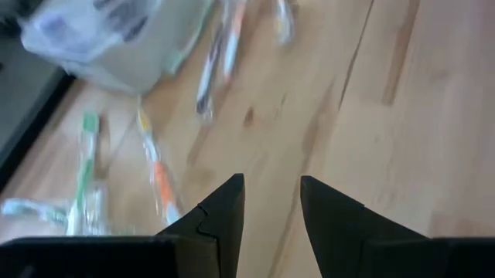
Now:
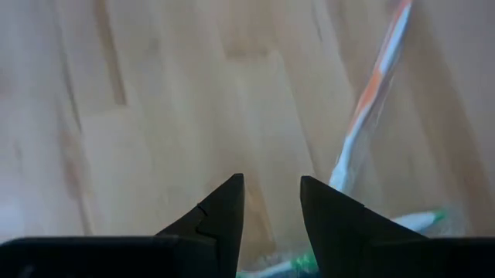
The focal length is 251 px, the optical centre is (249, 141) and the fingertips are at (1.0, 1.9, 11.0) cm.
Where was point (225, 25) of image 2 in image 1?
out of view
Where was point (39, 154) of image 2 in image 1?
[298, 107]
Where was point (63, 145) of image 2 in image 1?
[319, 110]
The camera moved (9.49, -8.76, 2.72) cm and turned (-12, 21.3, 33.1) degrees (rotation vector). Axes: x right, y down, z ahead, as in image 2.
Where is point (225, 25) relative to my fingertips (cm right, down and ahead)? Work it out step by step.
Match in image 1: out of view, so can't triangulate
Depth by eye ≈ 20.3 cm
Right of the camera = (x - centre x) * depth / focal length = (225 - 249) * 20.3 / 251 = -1.9 cm
Down from the camera = (y - centre y) * depth / focal length = (25 - 141) * 20.3 / 251 = -9.4 cm
Offset = (right, down, depth) - fingertips = (-1.9, -9.4, 20.3) - (1.0, 1.9, 11.0) = (-2.9, -11.3, 9.3) cm
Is that point where the fingertips would close? no
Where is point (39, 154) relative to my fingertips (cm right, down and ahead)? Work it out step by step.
Match in image 1: (298, 107)
Lens distortion: small
Corrected for the turn = (298, 107) rotated by (12, -21.3, -33.1) degrees = (164, 57)
Shift in x = 164 - 39 = 125 px
Pixels from centre = 164 - 249 = -85 px
Depth = (focal length * move right - pixels from centre * move ahead) / shift = (251 * 9.49 - (-85) * 2.72) / 125 = (2381.99 - (-231.2)) / 125 = 2613.19 / 125 = 20.9 cm
Right of the camera ≈ -17.7 cm
Down from the camera ≈ 1.1 cm
Offset = (right, down, depth) - fingertips = (-17.7, 1.1, 20.9) - (1.0, 1.9, 11.0) = (-18.7, -0.8, 9.9) cm
Is that point where the fingertips would close? no
